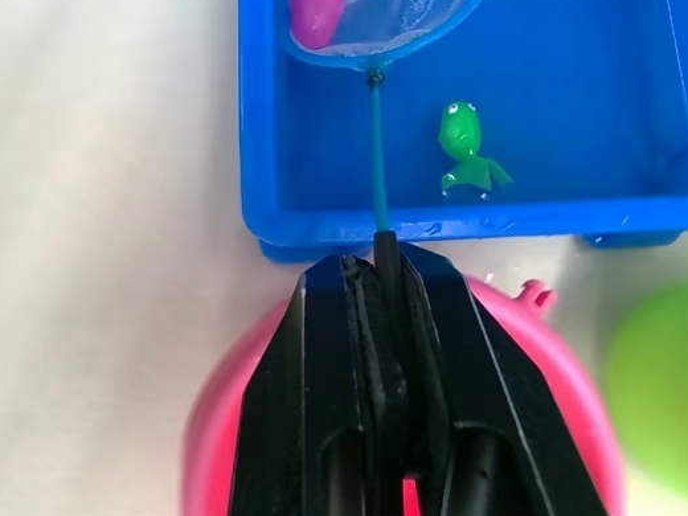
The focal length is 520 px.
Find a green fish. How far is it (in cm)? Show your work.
Location: (461, 136)
Opposite edges: (442, 118), (478, 187)
Apparent size = sqrt((478 - 442)^2 + (187 - 118)^2) = 78 px
Physical size: about 3.2 cm
Depth = focal length * physical size / apparent size = 520 * 3.2 / 78 = 21.3 cm
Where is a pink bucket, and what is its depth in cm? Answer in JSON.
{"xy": [605, 471], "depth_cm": 14.8}
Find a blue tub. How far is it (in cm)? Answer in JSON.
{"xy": [629, 167], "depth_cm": 23.0}
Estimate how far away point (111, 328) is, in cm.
22.2
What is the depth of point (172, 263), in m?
0.227
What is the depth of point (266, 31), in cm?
17.8
